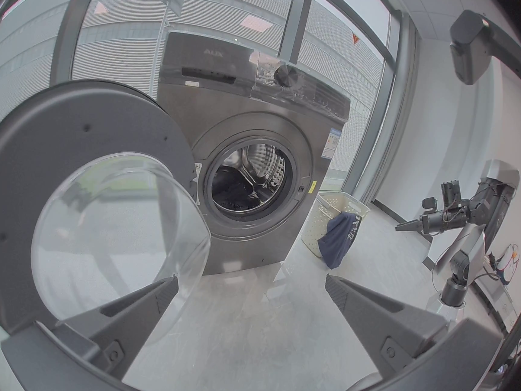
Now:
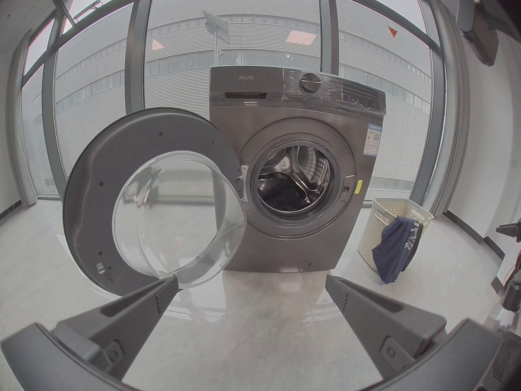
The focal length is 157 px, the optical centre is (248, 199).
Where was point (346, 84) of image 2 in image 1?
[319, 85]
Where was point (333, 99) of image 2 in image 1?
[305, 98]
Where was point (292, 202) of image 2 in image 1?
[240, 197]
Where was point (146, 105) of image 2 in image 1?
[74, 77]
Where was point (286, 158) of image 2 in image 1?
[236, 151]
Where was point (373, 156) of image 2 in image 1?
[329, 159]
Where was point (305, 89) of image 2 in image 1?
[280, 81]
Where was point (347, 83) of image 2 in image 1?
[320, 83]
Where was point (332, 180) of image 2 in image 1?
[287, 180]
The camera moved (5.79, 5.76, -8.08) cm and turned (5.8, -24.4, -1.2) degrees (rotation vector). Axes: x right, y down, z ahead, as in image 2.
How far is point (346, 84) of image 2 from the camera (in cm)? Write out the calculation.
Match in image 1: (319, 85)
Lens distortion: too large to triangulate
Estimated depth ~ 36.6 cm
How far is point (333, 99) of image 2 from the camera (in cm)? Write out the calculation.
Match in image 1: (305, 98)
Lens distortion: too large to triangulate
Estimated depth ~ 38.4 cm
